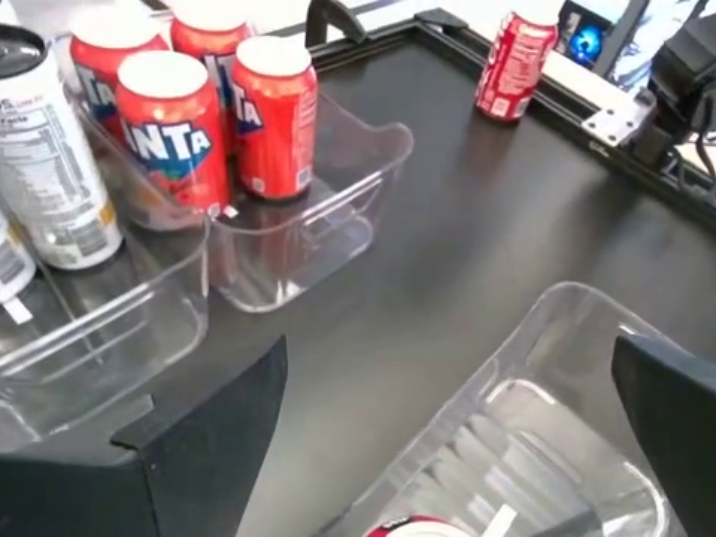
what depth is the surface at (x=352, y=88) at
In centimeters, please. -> 59.6 cm
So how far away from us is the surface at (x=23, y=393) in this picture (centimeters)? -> 27.4 cm
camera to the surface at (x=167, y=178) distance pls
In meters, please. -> 0.368 m
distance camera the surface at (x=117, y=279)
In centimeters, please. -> 38.5 cm
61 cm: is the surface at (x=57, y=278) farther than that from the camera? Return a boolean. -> false
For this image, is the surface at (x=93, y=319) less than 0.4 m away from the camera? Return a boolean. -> true
